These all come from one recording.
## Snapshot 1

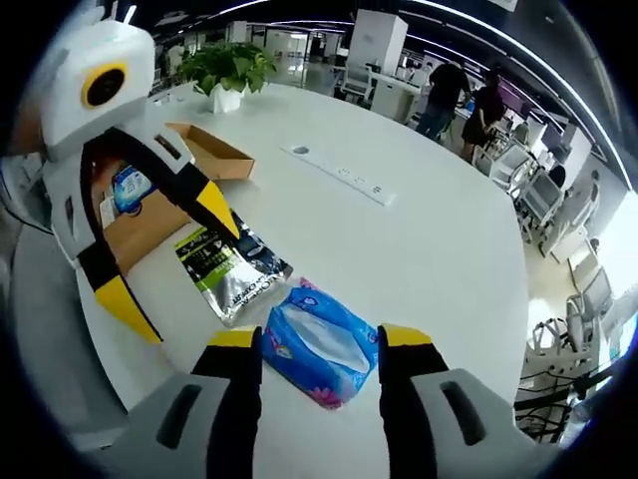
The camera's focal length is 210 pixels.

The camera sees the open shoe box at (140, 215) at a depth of 8.5 in.
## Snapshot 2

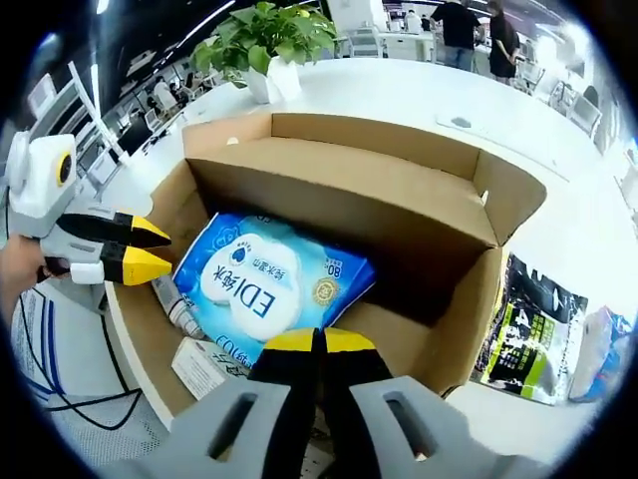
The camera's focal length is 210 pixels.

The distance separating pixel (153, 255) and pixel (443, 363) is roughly 8.2 in.
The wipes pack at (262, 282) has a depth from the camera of 5.6 in.
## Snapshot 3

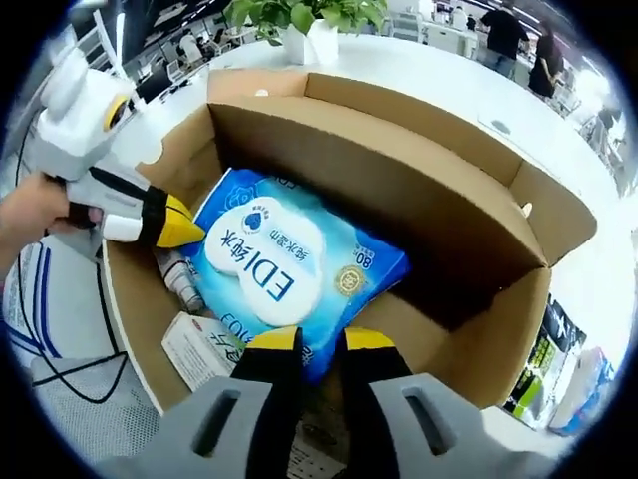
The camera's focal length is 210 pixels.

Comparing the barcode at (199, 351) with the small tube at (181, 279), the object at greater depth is the small tube.
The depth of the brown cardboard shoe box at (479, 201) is 2.8 in.
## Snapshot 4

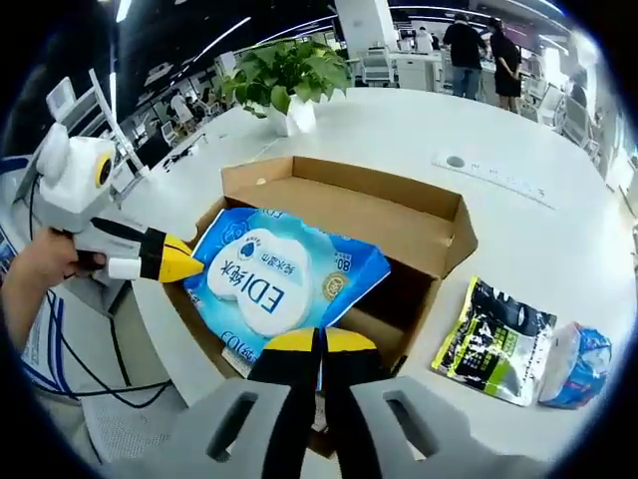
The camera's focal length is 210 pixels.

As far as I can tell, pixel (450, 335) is 6.8 in from the camera.
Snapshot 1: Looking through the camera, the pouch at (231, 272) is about 10.5 in away.
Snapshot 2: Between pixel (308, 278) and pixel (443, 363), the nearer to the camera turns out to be pixel (443, 363).
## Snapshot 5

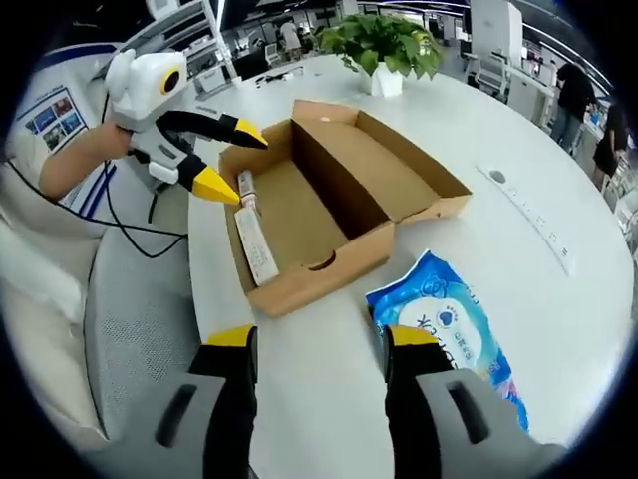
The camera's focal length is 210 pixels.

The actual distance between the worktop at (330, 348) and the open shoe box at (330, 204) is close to 8.3 in.
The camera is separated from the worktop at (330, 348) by 8.4 in.
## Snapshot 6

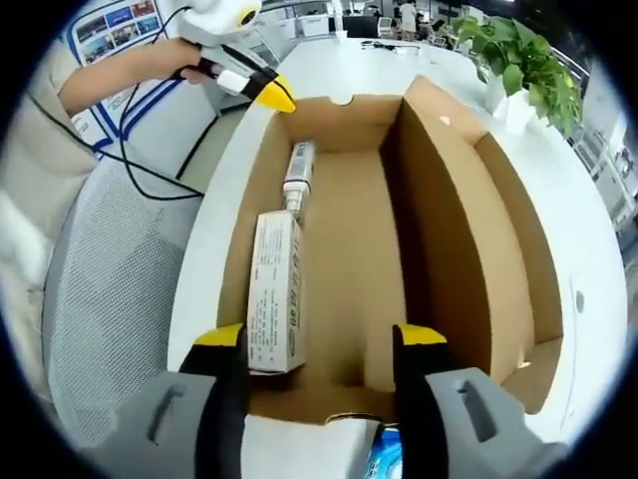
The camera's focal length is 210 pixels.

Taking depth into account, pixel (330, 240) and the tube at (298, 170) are 3.5 in apart.
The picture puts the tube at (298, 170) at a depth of 9.1 in.
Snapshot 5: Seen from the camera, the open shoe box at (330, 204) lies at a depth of 12.9 in.
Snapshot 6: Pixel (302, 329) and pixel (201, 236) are 7.0 in apart.
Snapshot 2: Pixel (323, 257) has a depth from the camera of 5.5 in.
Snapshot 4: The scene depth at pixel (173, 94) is 150.5 in.
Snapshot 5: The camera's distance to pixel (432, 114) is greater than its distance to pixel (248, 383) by 15.3 in.
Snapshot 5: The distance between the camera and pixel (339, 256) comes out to 7.3 in.
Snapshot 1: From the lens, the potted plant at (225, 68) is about 18.9 in away.
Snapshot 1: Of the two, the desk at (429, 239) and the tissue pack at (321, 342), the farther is the desk.
